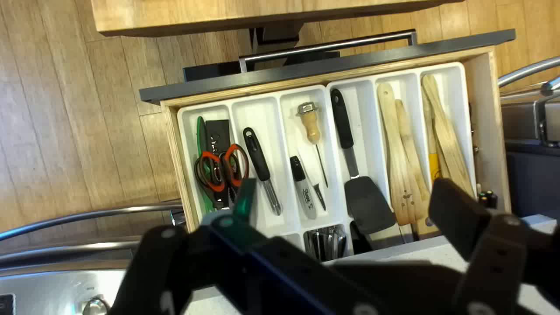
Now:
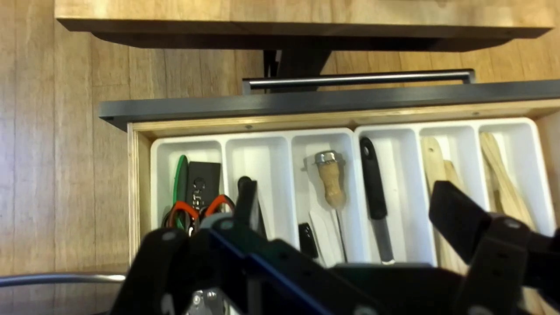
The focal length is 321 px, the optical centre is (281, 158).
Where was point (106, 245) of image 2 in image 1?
[130, 183]
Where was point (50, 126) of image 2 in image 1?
[55, 85]
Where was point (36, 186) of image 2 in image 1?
[58, 141]
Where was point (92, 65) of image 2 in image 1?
[79, 20]
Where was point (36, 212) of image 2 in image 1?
[64, 163]
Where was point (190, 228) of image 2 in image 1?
[215, 168]
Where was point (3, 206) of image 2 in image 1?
[33, 160]
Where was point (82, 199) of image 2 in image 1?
[101, 148]
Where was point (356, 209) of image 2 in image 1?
[330, 143]
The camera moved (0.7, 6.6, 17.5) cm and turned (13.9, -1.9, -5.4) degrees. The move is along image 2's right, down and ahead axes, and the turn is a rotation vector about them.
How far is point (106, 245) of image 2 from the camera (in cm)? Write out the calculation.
In image 1: (130, 183)
Lens distortion: small
Without the rotation = (130, 183) rotated by (-13.9, 1.9, 5.4) degrees = (131, 249)
Disparity in x = 131 - 106 = 25 px
Pixels from centre = 131 - 281 = -150 px
Depth = (focal length * move right - pixels from centre * move ahead) / disparity = (321 * 0.7 - (-150) * 17.5) / 25 = (224.7 - (-2625)) / 25 = 2849.7 / 25 = 114.0 cm
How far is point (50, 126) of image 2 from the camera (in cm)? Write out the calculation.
In image 1: (55, 85)
Lens distortion: small
Without the rotation = (55, 85) rotated by (-13.9, 1.9, 5.4) degrees = (81, 145)
Disparity in x = 81 - 50 = 31 px
Pixels from centre = 81 - 281 = -200 px
Depth = (focal length * move right - pixels from centre * move ahead) / disparity = (321 * 0.7 - (-200) * 17.5) / 31 = (224.7 - (-3500)) / 31 = 3724.7 / 31 = 120.2 cm
